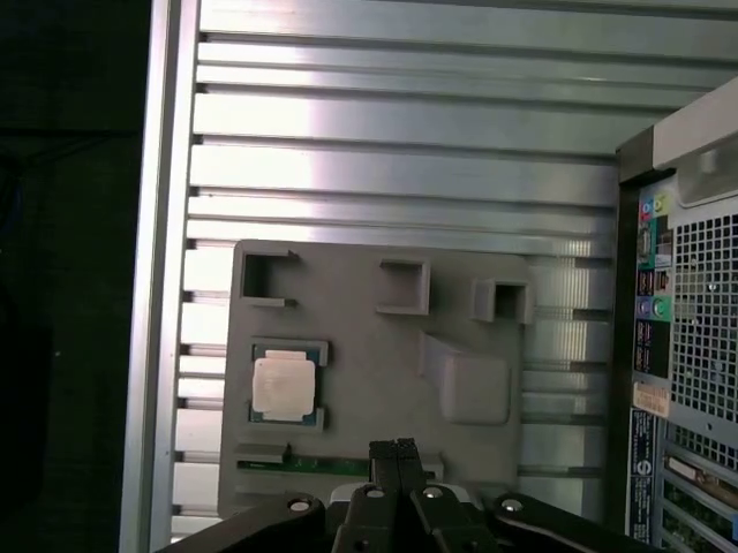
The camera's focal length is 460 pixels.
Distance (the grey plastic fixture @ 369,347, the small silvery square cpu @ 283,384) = 6.7 centimeters
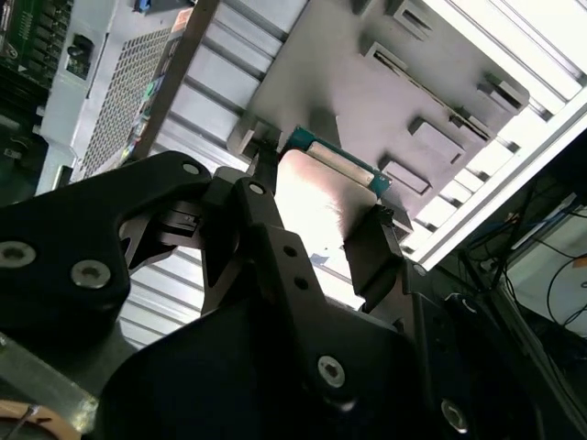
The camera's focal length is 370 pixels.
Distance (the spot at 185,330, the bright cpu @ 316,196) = 8.7 centimeters
